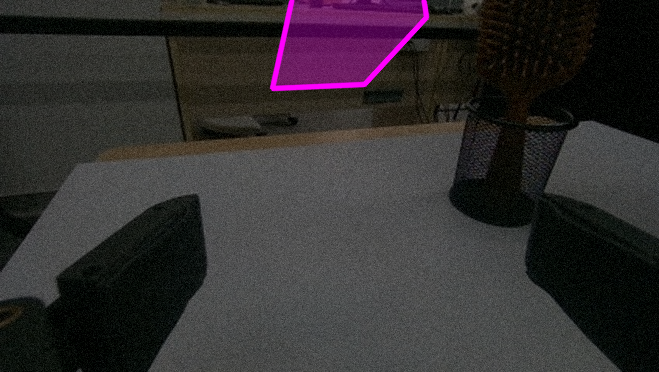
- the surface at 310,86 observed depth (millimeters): 1479
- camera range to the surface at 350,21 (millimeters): 1350
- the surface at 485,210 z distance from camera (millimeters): 307
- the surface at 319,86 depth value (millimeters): 1492
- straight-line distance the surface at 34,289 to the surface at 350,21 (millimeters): 1379
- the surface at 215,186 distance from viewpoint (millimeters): 341
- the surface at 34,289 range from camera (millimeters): 215
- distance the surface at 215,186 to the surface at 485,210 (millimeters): 262
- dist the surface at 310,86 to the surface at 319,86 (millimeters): 43
